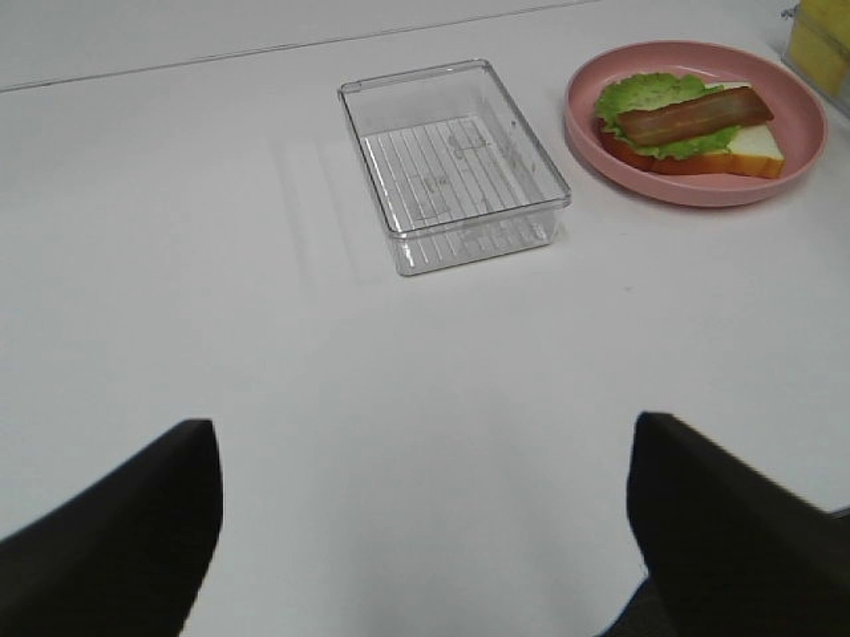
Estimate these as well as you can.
The real-world distance between the bread slice at pixel 751,155 and the sandwich at pixel 668,125 is approximately 6.6 cm.
Measured along its longest side, the bacon strip at pixel 731,106 is about 12.0 cm.
